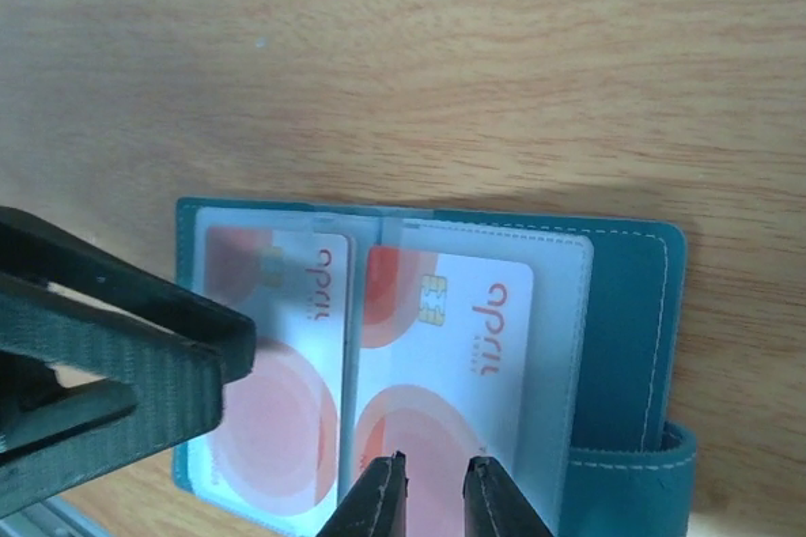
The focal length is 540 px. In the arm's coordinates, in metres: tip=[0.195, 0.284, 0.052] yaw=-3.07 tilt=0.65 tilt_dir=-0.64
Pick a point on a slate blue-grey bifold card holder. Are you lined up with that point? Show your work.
Slate blue-grey bifold card holder: pixel (627, 484)
Going straight down, the gripper lands at: (488, 449)
Error right in the image ≈ 0.028 m
Error up in the image ≈ -0.003 m
Image right, in the arm's axes = (cos(yaw), sin(yaw)) = (cos(-3.07), sin(-3.07)) = (-0.997, -0.072)
Image up, in the arm's axes = (-sin(yaw), cos(yaw)) = (0.072, -0.997)
Move = error right × image right + error up × image up = 0.028 × (-0.997, -0.072) + (-0.003) × (0.072, -0.997) = (-0.028, 0.001) m
New position = tip + move = (0.195, 0.284) + (-0.028, 0.001) = (0.167, 0.285) m
Length of the move = √((-0.028)² + 0.001²) = 0.028 m
Lined up (within 0.02 m)? 0.028 ≥ 0.02, so no
